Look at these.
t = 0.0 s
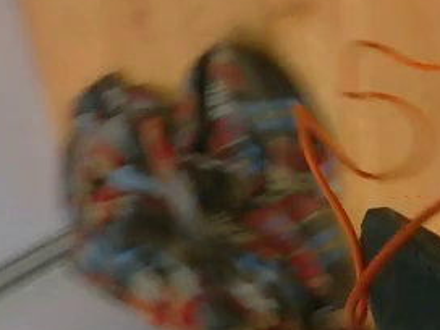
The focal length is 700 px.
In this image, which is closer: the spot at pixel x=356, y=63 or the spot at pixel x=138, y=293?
The spot at pixel x=356, y=63.
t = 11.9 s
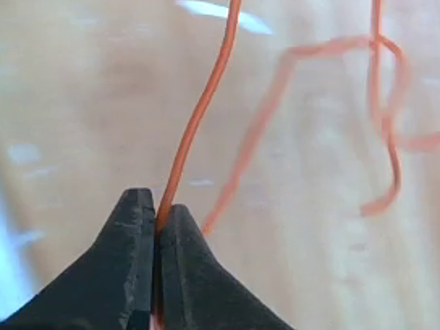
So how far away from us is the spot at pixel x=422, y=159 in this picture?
11.8 inches.
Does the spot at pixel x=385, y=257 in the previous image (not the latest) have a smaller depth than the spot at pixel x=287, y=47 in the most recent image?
Yes.
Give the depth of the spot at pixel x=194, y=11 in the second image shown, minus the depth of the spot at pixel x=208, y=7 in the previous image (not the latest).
-8.8 inches.
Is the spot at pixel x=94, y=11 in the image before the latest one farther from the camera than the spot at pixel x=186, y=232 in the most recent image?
Yes.
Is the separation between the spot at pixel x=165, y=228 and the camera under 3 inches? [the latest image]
No.
